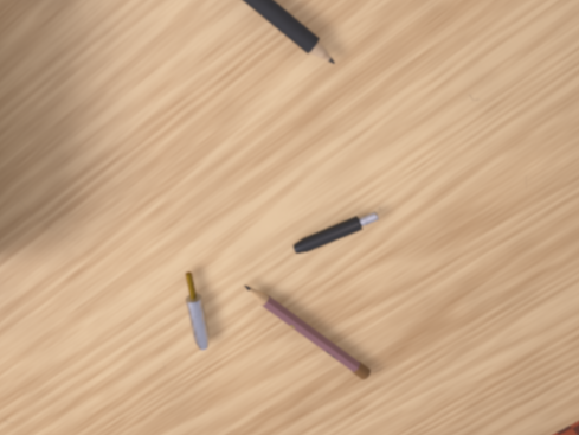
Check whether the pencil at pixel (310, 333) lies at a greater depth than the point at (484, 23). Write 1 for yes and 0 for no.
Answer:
1
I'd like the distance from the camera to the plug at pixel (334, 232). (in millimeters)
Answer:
378
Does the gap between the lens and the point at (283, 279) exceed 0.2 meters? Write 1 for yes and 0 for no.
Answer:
1
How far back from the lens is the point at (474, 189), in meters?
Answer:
0.376
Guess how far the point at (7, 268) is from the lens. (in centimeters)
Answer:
39.5
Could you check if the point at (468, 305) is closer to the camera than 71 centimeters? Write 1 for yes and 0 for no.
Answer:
1
